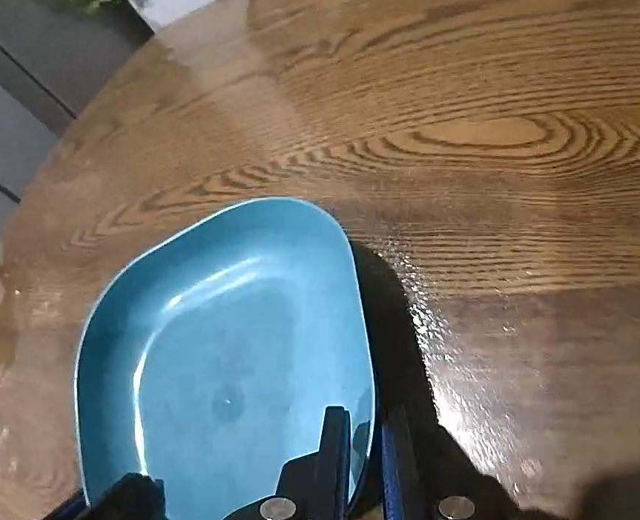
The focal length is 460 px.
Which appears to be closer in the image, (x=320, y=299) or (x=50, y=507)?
(x=320, y=299)

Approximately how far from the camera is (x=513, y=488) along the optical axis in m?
0.11

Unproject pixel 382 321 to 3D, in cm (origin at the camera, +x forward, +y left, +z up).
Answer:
(15.1, -2.1, -2.1)

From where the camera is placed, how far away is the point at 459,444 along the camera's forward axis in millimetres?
120

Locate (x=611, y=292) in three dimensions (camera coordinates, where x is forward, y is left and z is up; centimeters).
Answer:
(12.0, -8.9, -0.8)

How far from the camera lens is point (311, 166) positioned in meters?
0.20

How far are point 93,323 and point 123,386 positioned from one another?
0.097 ft

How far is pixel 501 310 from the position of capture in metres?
0.13

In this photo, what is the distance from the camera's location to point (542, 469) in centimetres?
10.6

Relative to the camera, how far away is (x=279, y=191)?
0.20 meters

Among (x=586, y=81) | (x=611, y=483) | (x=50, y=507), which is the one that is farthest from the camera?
(x=50, y=507)

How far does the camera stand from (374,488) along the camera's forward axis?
4.90 inches

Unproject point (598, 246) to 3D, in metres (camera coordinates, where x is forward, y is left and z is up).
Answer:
(0.129, -0.090, 0.006)

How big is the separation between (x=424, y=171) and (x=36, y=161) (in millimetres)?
1107

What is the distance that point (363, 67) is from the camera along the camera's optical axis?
22.4cm

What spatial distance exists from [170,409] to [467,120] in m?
0.17

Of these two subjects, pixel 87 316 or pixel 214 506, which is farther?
pixel 87 316

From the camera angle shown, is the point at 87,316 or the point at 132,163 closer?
the point at 87,316

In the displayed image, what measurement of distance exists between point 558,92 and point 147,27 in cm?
125.9

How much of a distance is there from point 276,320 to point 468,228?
7.5 cm

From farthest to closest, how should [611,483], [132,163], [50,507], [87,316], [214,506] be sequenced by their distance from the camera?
[132,163], [87,316], [50,507], [214,506], [611,483]

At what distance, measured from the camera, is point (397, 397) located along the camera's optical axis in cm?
13.6

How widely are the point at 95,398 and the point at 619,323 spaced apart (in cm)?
19.6
